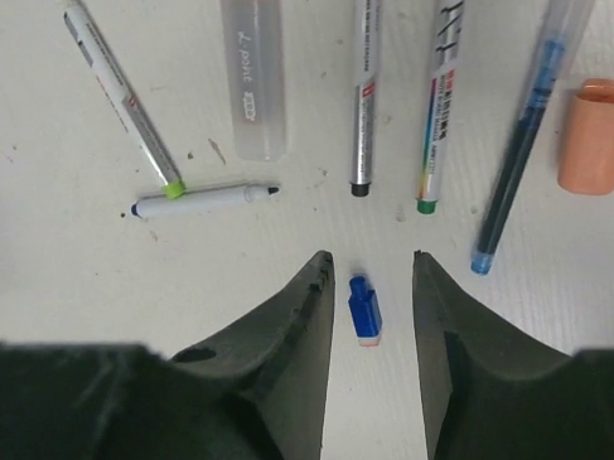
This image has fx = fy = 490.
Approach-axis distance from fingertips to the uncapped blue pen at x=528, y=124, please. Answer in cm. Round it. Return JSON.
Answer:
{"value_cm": 7}
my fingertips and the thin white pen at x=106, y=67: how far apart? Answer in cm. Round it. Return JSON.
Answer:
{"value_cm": 17}
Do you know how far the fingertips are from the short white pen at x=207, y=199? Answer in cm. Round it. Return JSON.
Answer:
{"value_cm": 14}
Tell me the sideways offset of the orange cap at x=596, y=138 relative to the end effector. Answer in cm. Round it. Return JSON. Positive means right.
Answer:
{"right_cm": 9}
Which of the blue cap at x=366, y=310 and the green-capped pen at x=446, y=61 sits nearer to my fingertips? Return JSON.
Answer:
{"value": "green-capped pen"}
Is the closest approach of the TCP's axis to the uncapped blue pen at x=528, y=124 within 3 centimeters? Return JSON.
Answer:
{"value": false}
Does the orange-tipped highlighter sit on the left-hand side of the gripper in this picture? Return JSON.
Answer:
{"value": true}
